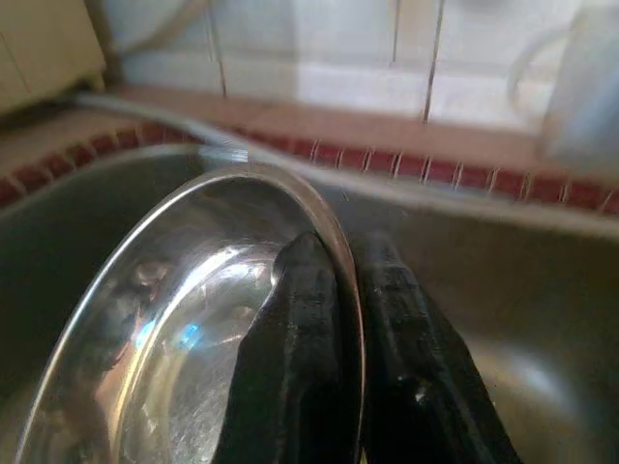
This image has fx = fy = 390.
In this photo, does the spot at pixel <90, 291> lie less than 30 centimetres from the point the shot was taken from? yes
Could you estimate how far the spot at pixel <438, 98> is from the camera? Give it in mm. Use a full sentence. The camera is separated from the spot at pixel <438, 98> by 284 millimetres.
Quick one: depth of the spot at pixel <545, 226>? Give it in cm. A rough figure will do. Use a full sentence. The spot at pixel <545, 226> has a depth from the camera of 20 centimetres.
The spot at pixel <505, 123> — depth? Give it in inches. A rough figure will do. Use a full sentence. In this image, the depth of the spot at pixel <505, 123> is roughly 11 inches.
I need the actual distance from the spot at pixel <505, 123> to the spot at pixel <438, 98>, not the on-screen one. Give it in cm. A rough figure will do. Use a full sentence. The distance from the spot at pixel <505, 123> to the spot at pixel <438, 98> is 5 centimetres.
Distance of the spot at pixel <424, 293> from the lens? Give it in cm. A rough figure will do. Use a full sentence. The z-distance from the camera to the spot at pixel <424, 293> is 7 centimetres.
